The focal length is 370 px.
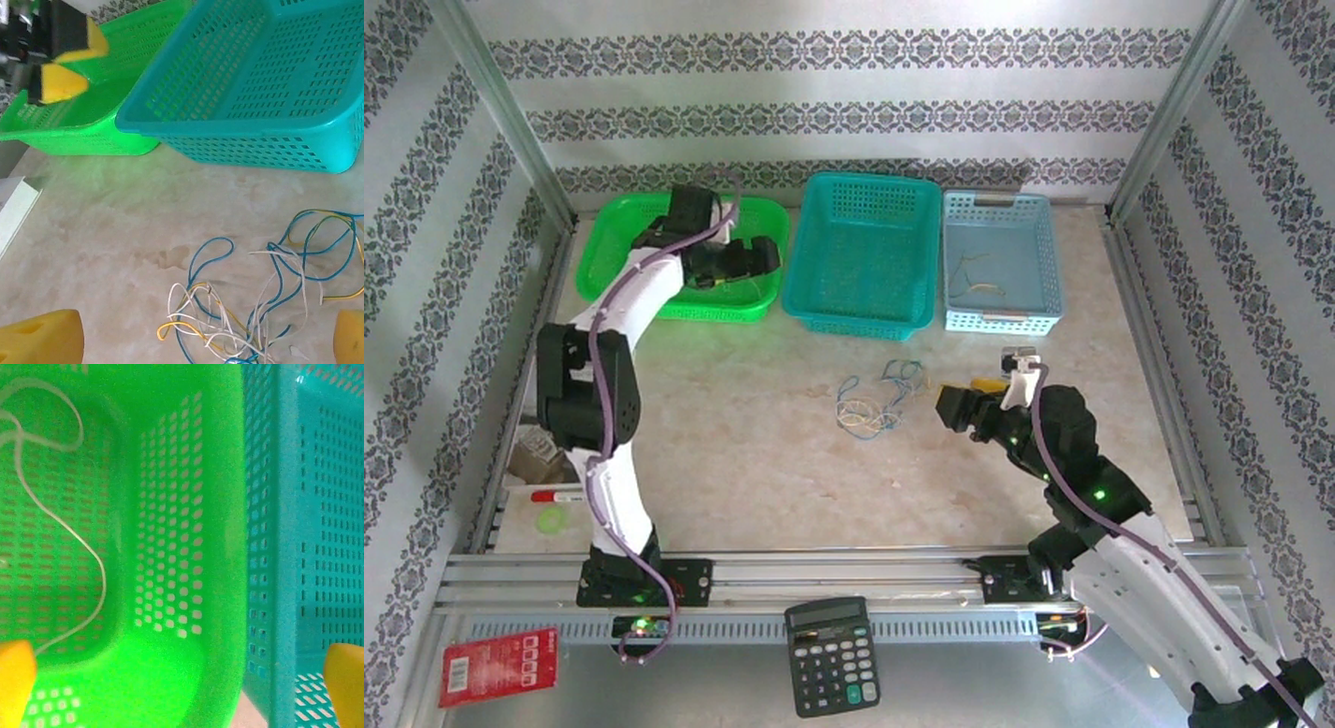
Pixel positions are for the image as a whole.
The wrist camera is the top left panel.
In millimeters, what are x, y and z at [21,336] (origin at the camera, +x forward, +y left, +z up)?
(77, 33, -32)

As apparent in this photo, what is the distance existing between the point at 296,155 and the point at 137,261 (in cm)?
20.7

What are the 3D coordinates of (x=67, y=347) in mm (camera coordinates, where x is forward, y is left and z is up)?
(86, 26, -38)

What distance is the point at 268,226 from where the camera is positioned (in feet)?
1.116

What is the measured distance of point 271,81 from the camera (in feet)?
1.513

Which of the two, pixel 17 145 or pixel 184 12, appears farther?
pixel 17 145

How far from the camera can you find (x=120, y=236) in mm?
454

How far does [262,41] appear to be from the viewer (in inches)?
20.66

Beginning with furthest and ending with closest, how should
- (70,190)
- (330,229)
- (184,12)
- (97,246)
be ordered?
(70,190) → (184,12) → (97,246) → (330,229)

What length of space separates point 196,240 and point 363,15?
13.45 inches

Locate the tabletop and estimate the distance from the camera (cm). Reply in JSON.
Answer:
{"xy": [95, 242], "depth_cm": 47.3}

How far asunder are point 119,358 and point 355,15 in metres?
0.476

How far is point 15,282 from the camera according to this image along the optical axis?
52.2 centimetres

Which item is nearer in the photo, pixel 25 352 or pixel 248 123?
pixel 25 352

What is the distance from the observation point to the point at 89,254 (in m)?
0.467

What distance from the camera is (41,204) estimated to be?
616 mm

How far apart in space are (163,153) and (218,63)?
5.54 inches

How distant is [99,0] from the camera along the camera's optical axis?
2.449ft
